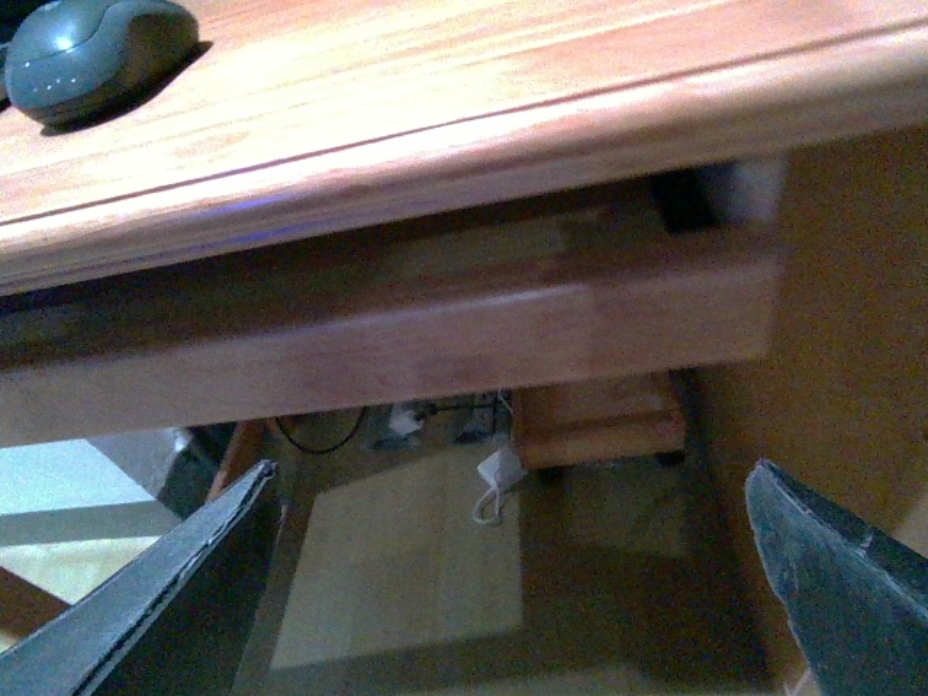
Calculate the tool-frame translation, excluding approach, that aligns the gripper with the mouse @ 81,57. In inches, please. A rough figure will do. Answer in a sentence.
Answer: The in-plane displacement from the gripper axis to the mouse @ 81,57 amounts to 7 inches left and 2 inches up.
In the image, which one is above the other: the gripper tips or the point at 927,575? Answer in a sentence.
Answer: The gripper tips appear above the point at 927,575 in the image.
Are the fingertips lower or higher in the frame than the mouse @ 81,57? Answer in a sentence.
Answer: In the frame, the fingertips appear lower than the mouse @ 81,57.
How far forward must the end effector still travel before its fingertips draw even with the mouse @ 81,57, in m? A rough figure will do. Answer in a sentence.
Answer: Counting only the direction the gripper points, the mouse @ 81,57 is ahead of the jaw tips by 0.21 metres.
